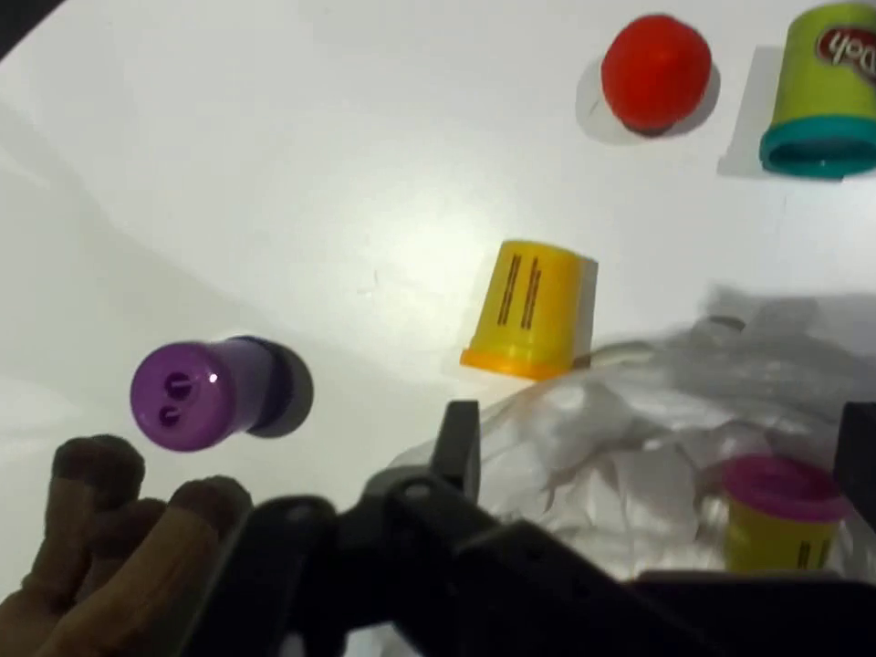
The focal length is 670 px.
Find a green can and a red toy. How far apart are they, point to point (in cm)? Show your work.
Green can: pixel (829, 135), depth ≈ 25.3 cm
Red toy: pixel (655, 67), depth ≈ 25.9 cm
Gap across the image ≈ 7.1 cm
Depth gap = 25.9 - 25.3 = 0.6 cm
Total distance = √(gap across the image² + depth gap²) = √(7.1² + 0.6²) = 7.1 cm
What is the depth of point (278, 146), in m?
0.32
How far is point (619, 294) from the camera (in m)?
0.31
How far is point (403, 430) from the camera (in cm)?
32.4
